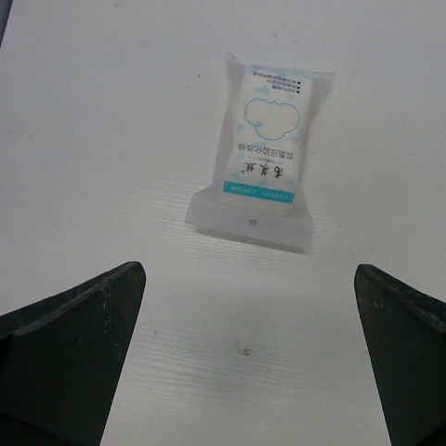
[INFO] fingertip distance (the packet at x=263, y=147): 17.9 cm
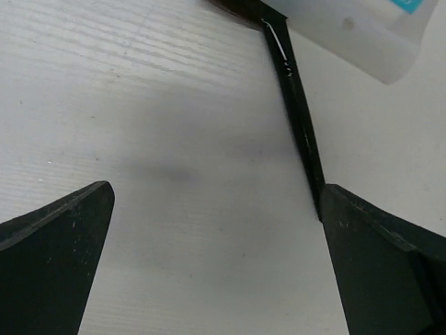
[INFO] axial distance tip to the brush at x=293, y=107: 8.7 cm
